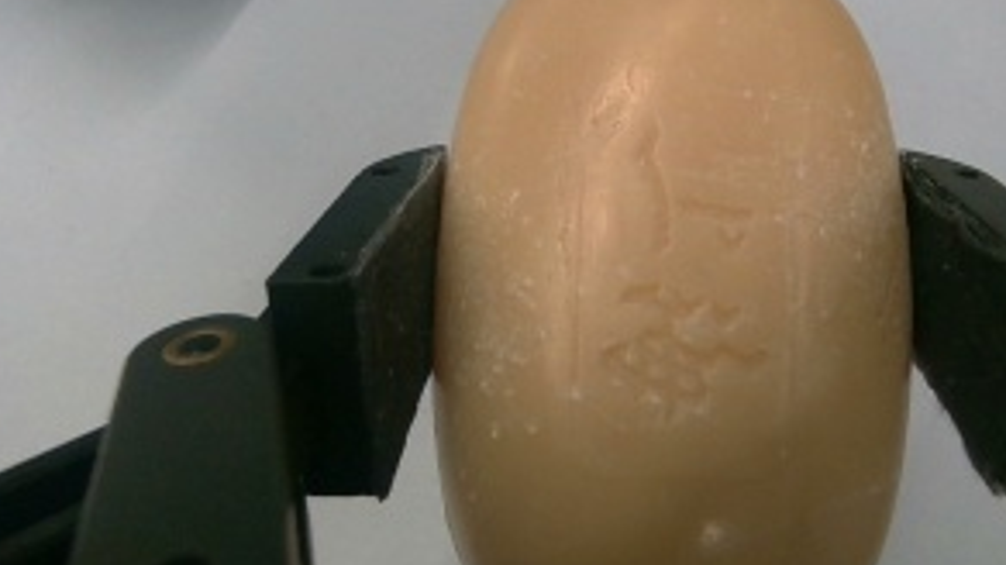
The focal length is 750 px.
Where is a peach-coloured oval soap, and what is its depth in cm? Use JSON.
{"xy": [673, 266], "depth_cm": 8.1}
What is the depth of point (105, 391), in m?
0.177
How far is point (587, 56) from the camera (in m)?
0.090
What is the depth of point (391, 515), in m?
0.167
